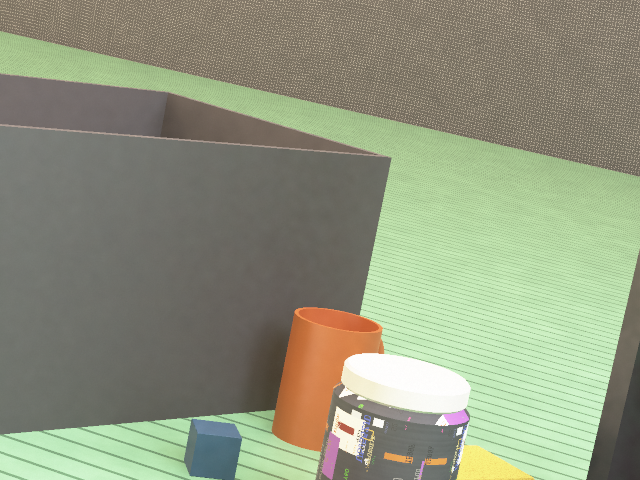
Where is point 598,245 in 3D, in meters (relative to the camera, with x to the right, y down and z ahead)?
(0.483, 0.010, 2.685)

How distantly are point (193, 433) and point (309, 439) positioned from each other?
13.3cm

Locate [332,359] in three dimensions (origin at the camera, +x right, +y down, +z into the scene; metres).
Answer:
(0.010, 0.092, 1.189)

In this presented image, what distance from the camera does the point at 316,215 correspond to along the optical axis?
1268mm

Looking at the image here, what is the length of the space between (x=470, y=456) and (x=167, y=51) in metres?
3.66

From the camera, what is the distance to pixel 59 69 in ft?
13.14

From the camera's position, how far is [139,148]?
1.12 metres

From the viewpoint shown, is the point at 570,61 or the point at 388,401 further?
the point at 570,61

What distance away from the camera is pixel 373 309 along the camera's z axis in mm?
1776

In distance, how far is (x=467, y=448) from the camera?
1.19 m

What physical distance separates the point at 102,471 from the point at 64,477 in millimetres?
34

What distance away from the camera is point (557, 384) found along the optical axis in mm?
1584

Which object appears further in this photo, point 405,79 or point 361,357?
point 405,79

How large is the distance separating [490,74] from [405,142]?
58.4 cm

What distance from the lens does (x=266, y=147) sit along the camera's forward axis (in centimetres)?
120.8

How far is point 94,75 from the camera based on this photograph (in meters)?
4.03

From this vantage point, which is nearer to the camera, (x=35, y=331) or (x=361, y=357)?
(x=361, y=357)
